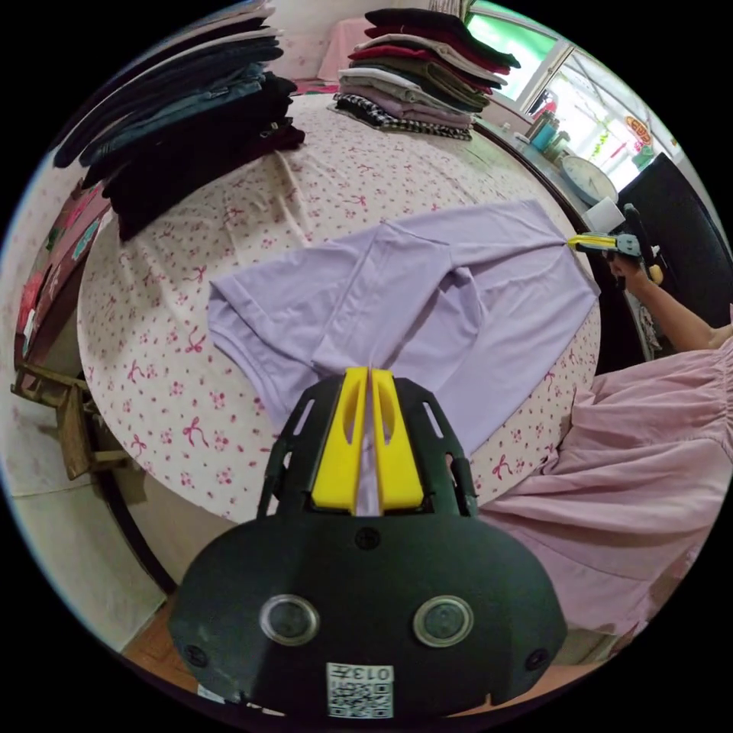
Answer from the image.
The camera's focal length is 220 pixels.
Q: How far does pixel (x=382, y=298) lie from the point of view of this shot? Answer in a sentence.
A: The z-distance from the camera to pixel (x=382, y=298) is 0.226 m.
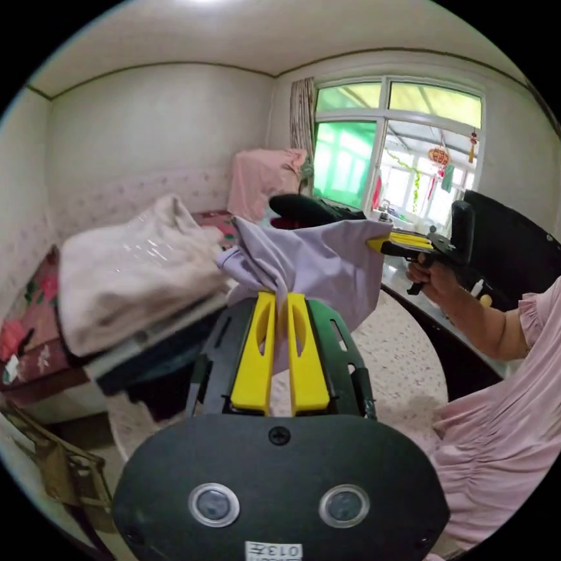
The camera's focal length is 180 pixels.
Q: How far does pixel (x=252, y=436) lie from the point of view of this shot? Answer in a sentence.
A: The z-distance from the camera to pixel (x=252, y=436) is 0.041 m.
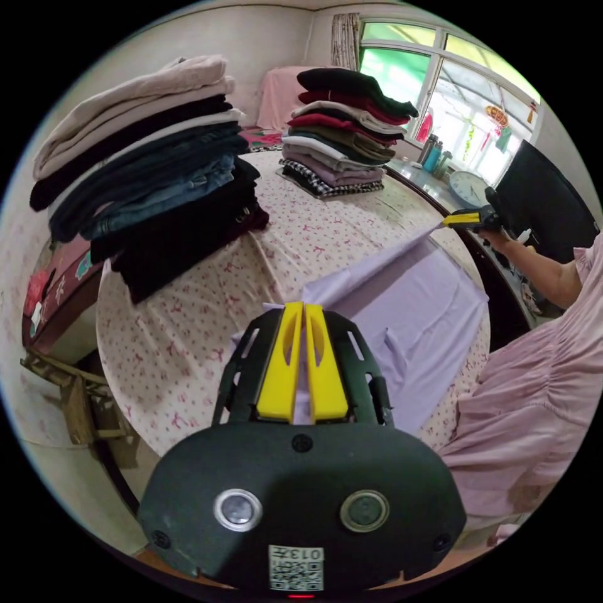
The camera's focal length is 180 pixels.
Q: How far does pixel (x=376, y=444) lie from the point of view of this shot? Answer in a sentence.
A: The z-distance from the camera to pixel (x=376, y=444) is 0.044 m.
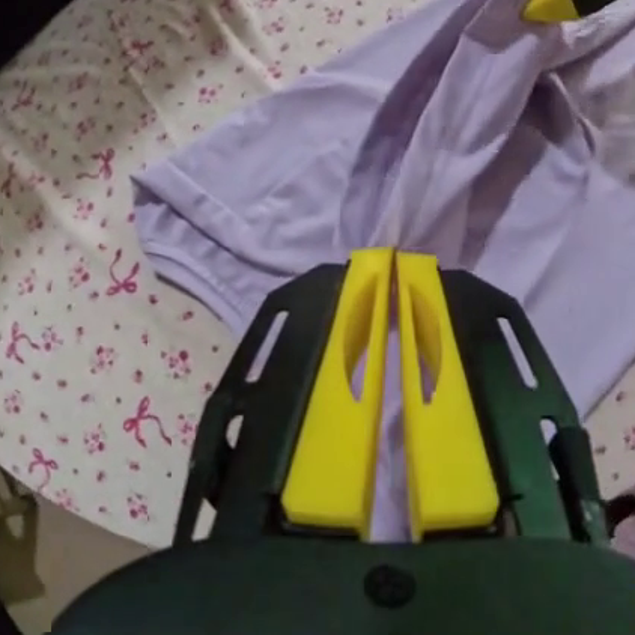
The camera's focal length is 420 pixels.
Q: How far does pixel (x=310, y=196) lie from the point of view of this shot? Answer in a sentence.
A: The z-distance from the camera to pixel (x=310, y=196) is 0.260 m.
